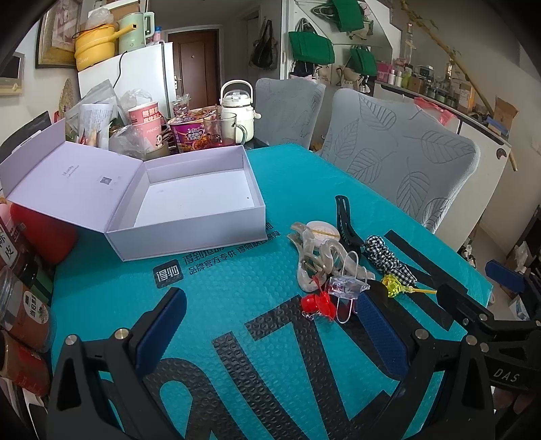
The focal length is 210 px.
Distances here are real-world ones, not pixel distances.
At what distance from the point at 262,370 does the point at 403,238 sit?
0.287 meters

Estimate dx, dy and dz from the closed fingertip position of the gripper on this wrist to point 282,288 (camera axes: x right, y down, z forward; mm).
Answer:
(16, 34, 104)

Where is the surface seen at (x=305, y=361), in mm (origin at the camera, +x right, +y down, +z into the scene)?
(35, 129, 171)

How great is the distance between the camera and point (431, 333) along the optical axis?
171 mm

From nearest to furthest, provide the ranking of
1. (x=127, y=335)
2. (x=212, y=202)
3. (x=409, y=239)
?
(x=127, y=335) → (x=409, y=239) → (x=212, y=202)

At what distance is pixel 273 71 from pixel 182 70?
7.206 ft

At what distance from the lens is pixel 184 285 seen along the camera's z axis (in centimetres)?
23.3

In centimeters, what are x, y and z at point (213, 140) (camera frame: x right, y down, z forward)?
(-14.0, -22.1, 47.2)

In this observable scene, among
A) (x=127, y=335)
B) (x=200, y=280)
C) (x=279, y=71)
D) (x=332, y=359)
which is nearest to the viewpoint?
(x=127, y=335)

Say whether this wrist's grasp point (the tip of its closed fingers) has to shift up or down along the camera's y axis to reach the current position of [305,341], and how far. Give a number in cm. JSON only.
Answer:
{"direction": "down", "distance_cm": 7.9}

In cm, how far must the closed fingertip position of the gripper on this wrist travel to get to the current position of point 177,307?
6.0

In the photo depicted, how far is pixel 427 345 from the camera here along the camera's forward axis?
5.1 centimetres

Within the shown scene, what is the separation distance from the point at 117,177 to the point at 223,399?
0.371m

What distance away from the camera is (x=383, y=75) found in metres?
1.130

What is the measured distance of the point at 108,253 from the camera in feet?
0.854

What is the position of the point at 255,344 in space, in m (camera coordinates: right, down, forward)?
(-0.014, 0.115, 0.185)

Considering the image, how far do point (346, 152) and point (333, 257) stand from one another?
0.422 metres

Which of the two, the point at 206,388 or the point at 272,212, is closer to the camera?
the point at 206,388

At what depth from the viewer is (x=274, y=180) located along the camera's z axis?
1.344 feet

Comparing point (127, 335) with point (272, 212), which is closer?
point (127, 335)

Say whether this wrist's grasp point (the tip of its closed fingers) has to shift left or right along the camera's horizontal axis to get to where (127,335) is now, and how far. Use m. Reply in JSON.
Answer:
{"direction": "left", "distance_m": 0.057}

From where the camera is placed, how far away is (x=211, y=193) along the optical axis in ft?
1.216

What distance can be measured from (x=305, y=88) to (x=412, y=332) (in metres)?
0.888

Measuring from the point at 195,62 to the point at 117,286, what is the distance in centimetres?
404.0

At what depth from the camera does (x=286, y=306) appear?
0.218m

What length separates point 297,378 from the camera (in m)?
0.158

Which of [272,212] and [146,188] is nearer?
[272,212]
